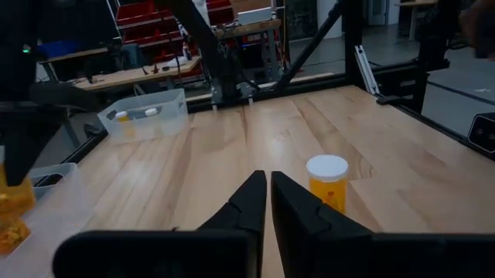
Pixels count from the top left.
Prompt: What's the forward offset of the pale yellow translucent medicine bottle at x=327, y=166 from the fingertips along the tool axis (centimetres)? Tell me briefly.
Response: Estimated 16 cm.

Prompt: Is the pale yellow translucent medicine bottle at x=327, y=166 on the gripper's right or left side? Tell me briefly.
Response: Right, as far as I can tell.

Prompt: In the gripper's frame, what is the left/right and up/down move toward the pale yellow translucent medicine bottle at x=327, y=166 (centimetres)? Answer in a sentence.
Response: It's 8 cm to the right and 7 cm down.

